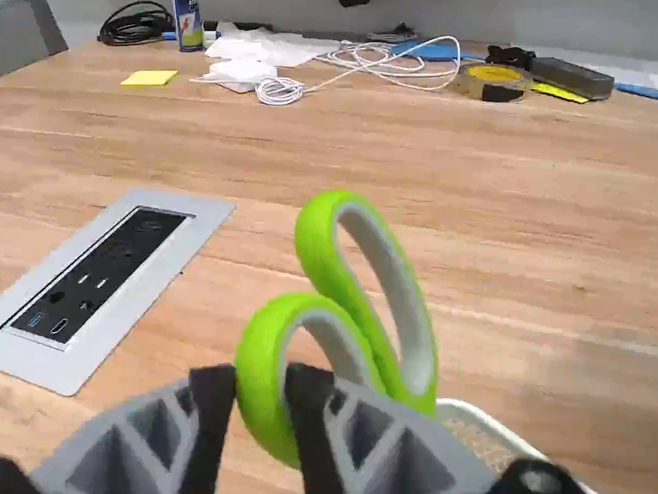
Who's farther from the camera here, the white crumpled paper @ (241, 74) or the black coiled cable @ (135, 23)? black coiled cable
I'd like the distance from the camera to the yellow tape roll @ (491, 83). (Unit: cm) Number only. 72.2
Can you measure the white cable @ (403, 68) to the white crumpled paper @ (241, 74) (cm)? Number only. 27.4
